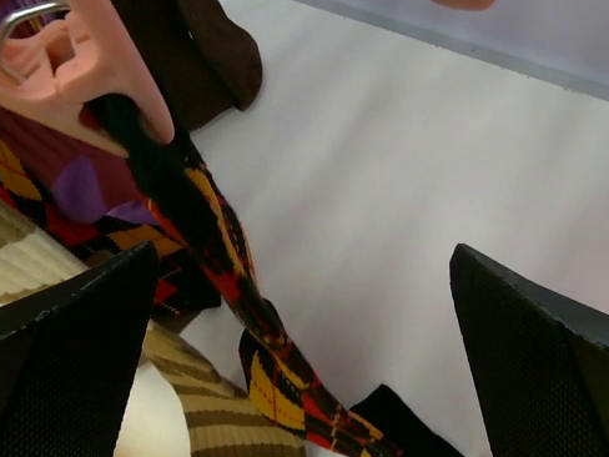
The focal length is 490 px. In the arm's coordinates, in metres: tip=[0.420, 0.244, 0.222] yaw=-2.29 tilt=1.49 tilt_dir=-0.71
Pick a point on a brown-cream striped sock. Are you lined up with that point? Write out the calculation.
Brown-cream striped sock: pixel (243, 456)
Spot straight below the gripper: (336, 405)
Gap right in the picture ≈ -0.055 m
Gap up in the picture ≈ -0.031 m
Picture right, in the arm's axes = (cos(yaw), sin(yaw)) = (cos(-2.29), sin(-2.29)) = (-0.659, -0.752)
Picture up, in the arm's axes = (-sin(yaw), cos(yaw)) = (0.752, -0.659)
Move = gap right * picture right + gap up * picture up = -0.055 * (-0.659, -0.752) + (-0.031) * (0.752, -0.659) = (0.013, 0.062) m
Goal = tip + move = (0.420, 0.244) + (0.013, 0.062) = (0.433, 0.306) m
Length of the move = sqrt(0.013^2 + 0.062^2) = 0.063 m
Lined up (within 0.02 m)? 0.063 >= 0.02, so no
